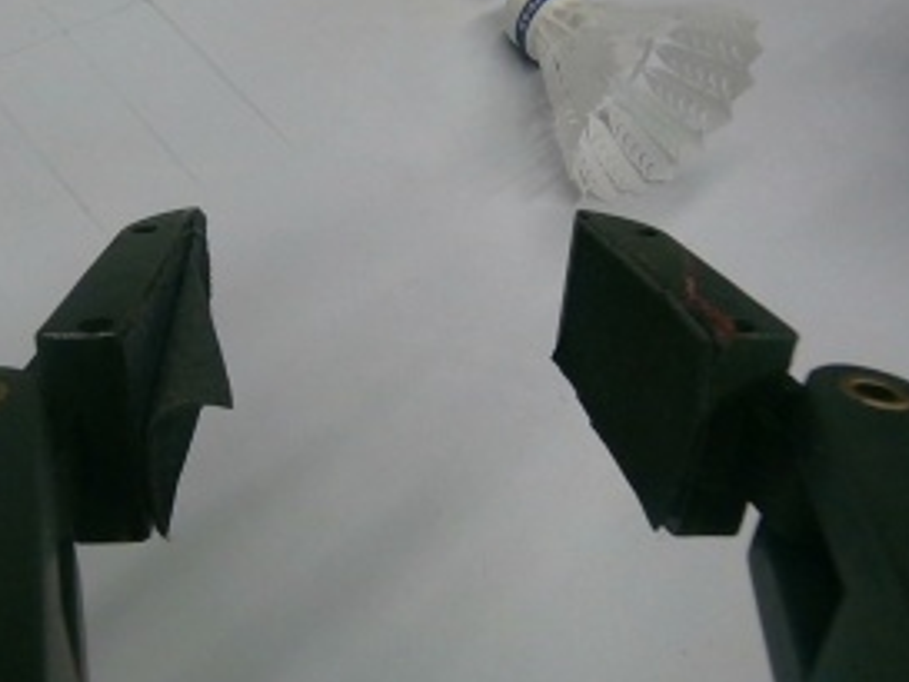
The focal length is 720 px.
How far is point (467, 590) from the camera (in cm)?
16.7
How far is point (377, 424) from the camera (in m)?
0.18
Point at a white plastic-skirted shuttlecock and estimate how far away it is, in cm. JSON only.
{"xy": [644, 68], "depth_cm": 21.0}
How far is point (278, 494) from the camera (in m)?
0.17
